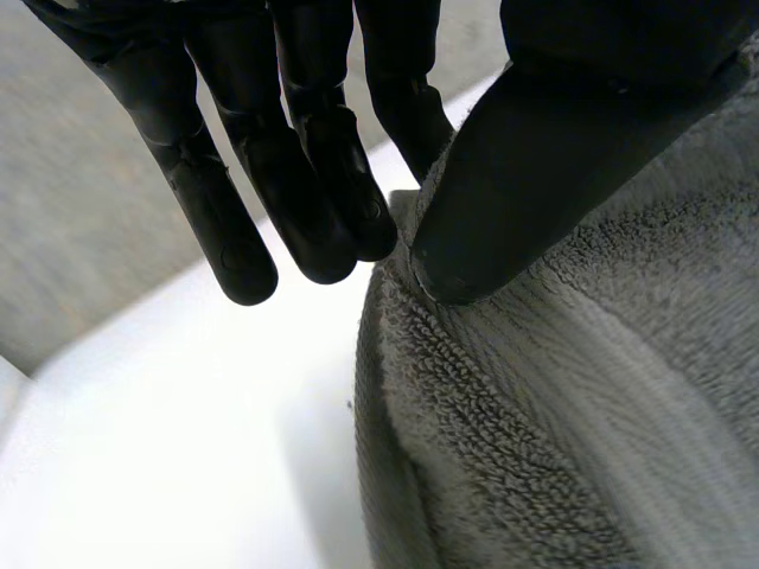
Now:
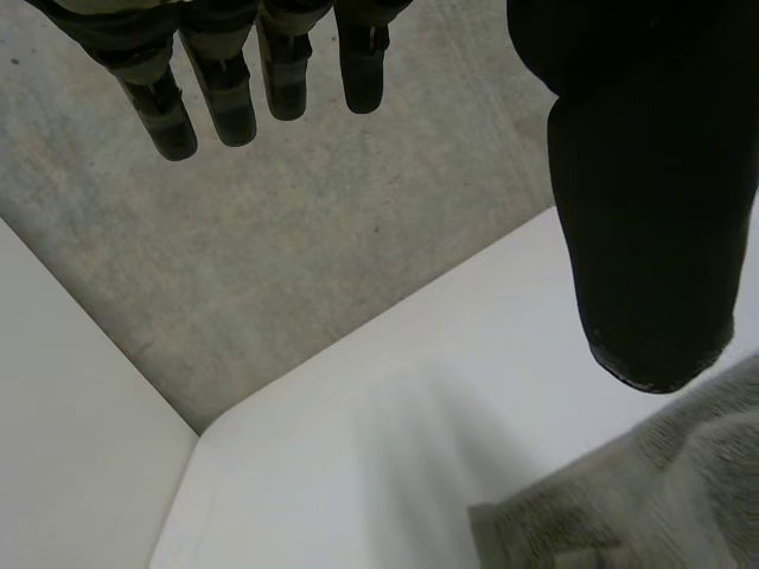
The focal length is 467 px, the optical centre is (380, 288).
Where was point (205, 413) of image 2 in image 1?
[35, 353]
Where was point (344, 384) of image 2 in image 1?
[187, 306]
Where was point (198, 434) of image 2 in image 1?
[27, 375]
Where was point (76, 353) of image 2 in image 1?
out of view
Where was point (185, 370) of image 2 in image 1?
[8, 308]
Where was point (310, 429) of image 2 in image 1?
[152, 347]
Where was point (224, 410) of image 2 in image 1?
[59, 349]
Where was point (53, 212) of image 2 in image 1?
out of view
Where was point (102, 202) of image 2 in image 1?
out of view
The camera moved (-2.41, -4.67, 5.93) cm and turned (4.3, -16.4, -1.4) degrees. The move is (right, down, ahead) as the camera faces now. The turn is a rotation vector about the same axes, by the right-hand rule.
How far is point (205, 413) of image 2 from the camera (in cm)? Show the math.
In image 1: (35, 353)
Lens distortion: small
With the camera's turn undone = (35, 353) rotated by (-4.3, 16.4, 1.4) degrees = (205, 371)
Disparity in y = 371 - 413 = -42 px
Pixels from centre = 371 - 288 = 83 px
Depth = (focal length · move down - pixels from centre · move ahead) / disparity = (467 · (-4.67) - 83 · 5.93) / (-42) = (-2180.89 - 492.19) / (-42) = -2673.08 / (-42) = 63.6 cm
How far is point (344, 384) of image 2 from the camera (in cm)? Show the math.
In image 1: (187, 306)
Lens distortion: small
With the camera's turn undone = (187, 306) rotated by (-4.3, 16.4, 1.4) degrees = (329, 336)
Disparity in y = 336 - 384 = -48 px
Pixels from centre = 336 - 288 = 48 px
Depth = (focal length · move down - pixels from centre · move ahead) / disparity = (467 · (-4.67) - 48 · 5.93) / (-48) = (-2180.89 - 284.64) / (-48) = -2465.53 / (-48) = 51.4 cm
